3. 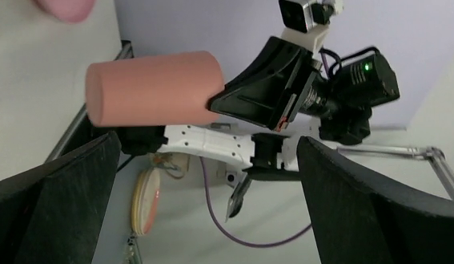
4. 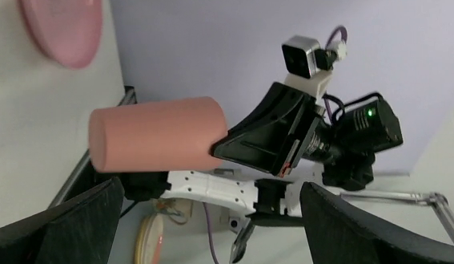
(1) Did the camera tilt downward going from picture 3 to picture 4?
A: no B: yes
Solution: A
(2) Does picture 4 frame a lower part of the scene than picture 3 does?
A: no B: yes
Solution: A
